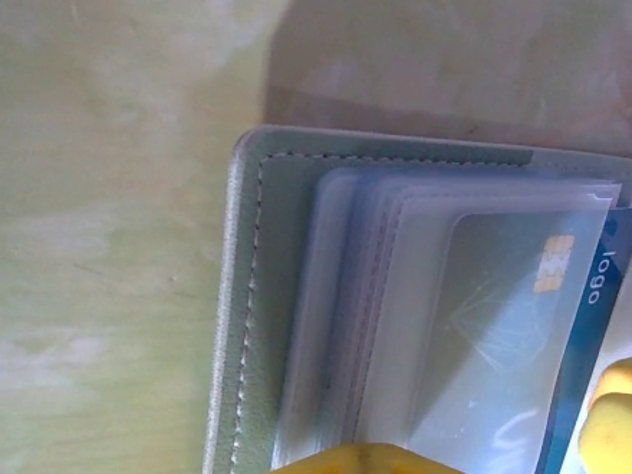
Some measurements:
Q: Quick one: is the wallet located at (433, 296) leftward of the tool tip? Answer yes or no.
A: No
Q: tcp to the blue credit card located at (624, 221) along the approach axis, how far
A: Roughly 3.6 cm
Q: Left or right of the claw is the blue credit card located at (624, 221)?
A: Right
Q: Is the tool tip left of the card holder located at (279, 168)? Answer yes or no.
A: No
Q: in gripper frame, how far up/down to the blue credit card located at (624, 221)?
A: Up 2.4 cm
